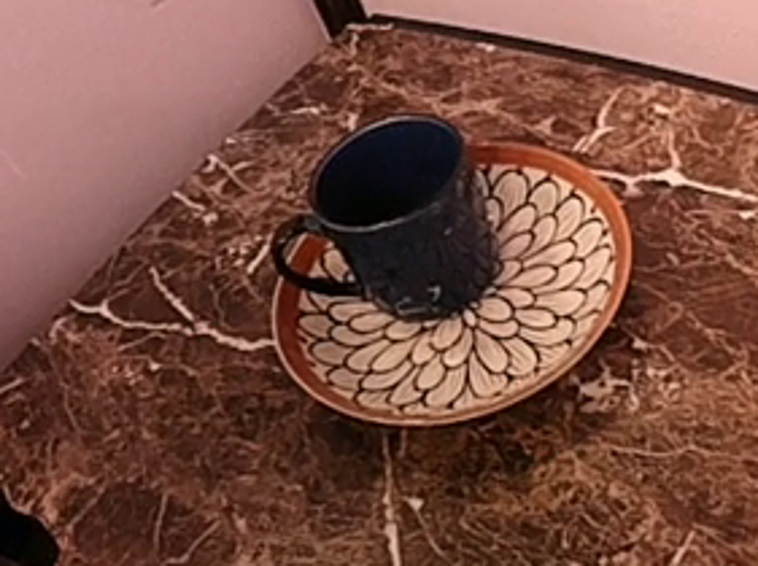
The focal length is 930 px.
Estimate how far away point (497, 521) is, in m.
0.447
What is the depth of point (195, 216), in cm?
67.6
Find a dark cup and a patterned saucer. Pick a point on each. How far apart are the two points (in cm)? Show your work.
Dark cup: pixel (408, 219), depth ≈ 45.4 cm
Patterned saucer: pixel (368, 365), depth ≈ 51.6 cm
Offset in the image plane ≈ 7.3 cm
Depth offset = 51.6 − 45.4 = 6.2 cm
Distance = √(offset in the image plane² + depth offset²) = √(7.3² + 6.2²) = 9.6 cm
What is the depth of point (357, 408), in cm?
47.9
